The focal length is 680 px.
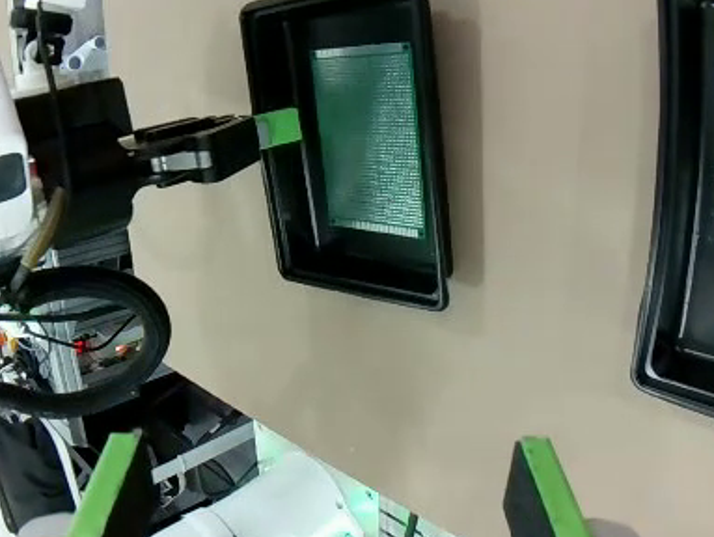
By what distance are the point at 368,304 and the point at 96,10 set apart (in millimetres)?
1659

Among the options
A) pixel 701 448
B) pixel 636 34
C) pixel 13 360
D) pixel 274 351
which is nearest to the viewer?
pixel 636 34

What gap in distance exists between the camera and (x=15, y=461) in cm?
161.7

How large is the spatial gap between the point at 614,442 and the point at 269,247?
30.7cm

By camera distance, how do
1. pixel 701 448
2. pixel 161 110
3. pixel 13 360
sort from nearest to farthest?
pixel 701 448 → pixel 161 110 → pixel 13 360

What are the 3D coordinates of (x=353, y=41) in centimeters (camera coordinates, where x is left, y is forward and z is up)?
(0.1, 39.7, 14.0)

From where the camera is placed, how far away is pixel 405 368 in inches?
17.84

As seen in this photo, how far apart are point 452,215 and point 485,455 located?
0.16 m

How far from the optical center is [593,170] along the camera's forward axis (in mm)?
318

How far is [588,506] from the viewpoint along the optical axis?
1.192 ft

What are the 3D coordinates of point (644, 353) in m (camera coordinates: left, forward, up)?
(-0.133, 0.287, -0.039)

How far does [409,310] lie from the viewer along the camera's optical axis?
437 mm

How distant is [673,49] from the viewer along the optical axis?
0.24 meters

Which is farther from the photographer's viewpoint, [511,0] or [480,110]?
[480,110]

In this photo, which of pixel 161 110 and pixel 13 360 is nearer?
pixel 161 110

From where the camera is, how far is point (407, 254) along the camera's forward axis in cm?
42.2

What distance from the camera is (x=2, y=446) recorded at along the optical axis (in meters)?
1.63

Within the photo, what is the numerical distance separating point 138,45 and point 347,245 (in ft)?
1.08

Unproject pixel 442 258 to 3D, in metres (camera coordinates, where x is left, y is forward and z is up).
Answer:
(-0.049, 0.380, 0.006)

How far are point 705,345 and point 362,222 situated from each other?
0.23 metres

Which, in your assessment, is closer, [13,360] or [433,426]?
[433,426]

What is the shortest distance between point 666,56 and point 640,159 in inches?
2.48

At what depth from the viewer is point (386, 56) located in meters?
0.38
